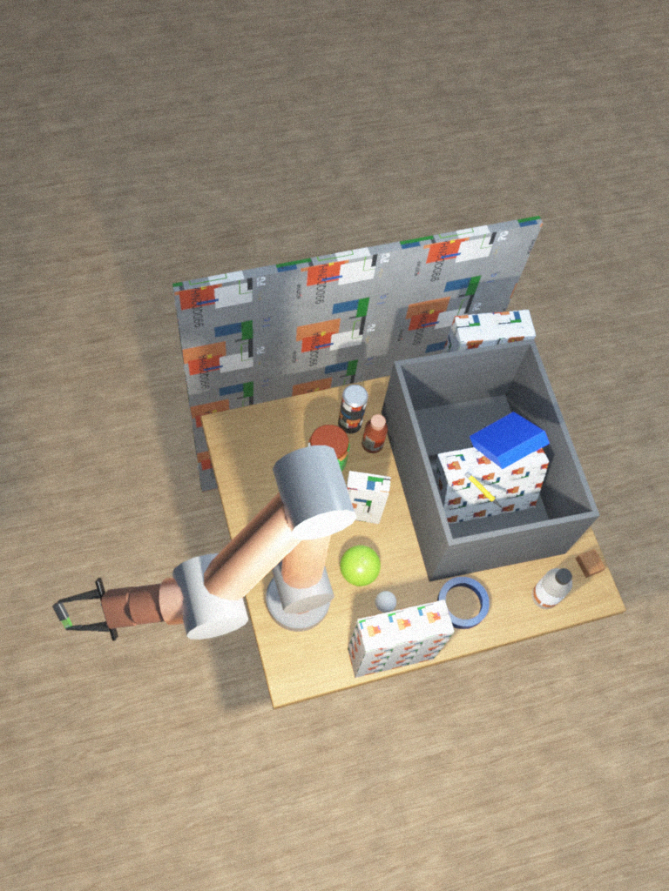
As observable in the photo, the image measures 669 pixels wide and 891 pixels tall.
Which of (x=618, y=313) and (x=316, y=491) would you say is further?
(x=618, y=313)

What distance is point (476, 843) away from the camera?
2.30 metres

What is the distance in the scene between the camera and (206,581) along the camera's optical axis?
4.702ft

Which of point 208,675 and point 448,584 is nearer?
point 448,584

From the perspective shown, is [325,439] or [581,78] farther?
[581,78]

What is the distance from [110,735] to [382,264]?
1.37 m

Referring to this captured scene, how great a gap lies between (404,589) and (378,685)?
658 mm

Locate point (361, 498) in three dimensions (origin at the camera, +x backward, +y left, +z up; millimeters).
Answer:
(-1841, -54, -104)

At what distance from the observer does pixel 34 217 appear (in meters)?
3.04

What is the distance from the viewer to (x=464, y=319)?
1.94 meters

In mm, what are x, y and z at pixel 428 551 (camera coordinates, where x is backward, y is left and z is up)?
(-1868, -188, -213)

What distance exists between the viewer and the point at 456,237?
6.181ft

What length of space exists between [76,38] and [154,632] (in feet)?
7.36

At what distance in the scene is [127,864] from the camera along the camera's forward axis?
7.305ft

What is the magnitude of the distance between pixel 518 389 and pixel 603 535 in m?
0.86

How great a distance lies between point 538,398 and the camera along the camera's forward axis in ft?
6.30

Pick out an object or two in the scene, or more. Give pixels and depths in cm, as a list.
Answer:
- pen [482, 488]: 182.0 cm
- plug [62, 614]: 151.7 cm

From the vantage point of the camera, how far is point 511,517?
1.98 meters
